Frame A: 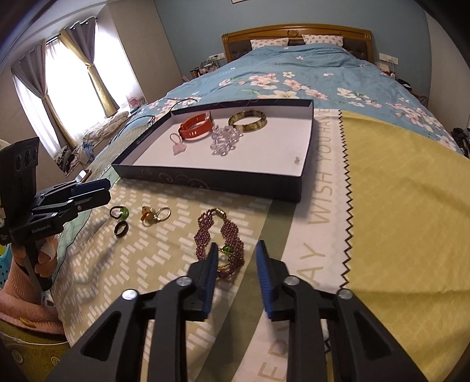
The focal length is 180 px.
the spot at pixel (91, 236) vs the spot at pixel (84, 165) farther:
the spot at pixel (84, 165)
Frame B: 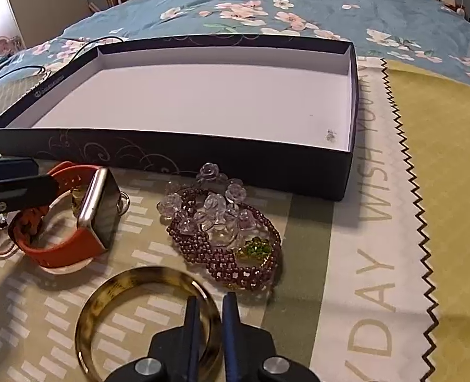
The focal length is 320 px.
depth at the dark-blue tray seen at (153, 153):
187 millimetres
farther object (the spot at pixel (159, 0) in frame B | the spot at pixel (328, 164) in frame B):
the spot at pixel (159, 0) in frame B
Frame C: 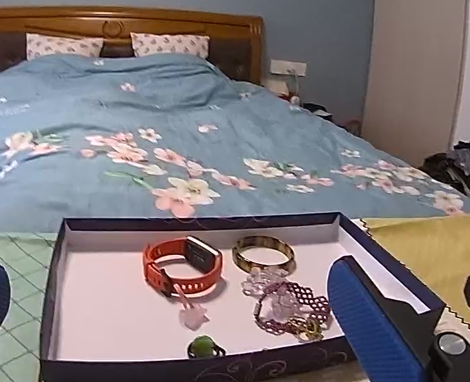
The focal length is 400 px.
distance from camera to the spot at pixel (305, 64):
2553 millimetres
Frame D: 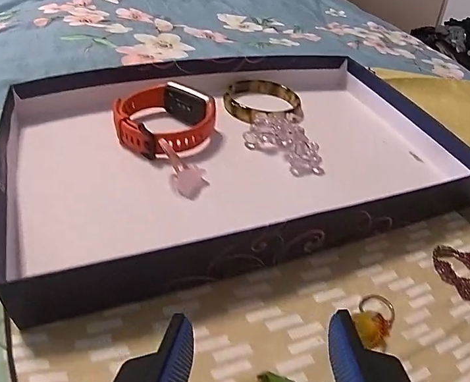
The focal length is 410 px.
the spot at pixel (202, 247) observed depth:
164 millimetres
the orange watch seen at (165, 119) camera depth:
291 millimetres
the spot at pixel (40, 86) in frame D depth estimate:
270 millimetres
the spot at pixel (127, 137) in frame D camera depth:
252 millimetres
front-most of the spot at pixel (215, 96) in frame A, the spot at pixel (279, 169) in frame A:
the spot at pixel (279, 169) in frame A
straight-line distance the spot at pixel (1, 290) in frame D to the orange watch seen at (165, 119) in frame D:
185 millimetres
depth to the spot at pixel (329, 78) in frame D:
367 millimetres
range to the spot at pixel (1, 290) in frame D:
133 millimetres
